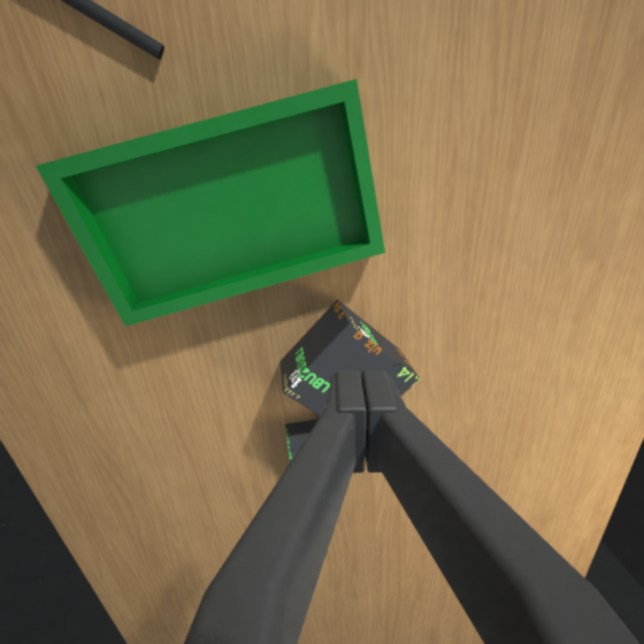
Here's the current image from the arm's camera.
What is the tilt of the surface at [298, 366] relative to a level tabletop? ~90°
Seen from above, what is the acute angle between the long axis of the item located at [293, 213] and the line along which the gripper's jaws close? ~12°
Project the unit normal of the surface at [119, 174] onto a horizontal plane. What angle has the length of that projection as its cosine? ~90°
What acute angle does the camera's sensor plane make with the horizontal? ~27°
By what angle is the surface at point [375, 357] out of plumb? ~90°
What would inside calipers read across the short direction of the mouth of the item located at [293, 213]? ~7 cm
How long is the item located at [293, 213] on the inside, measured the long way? ~14 cm
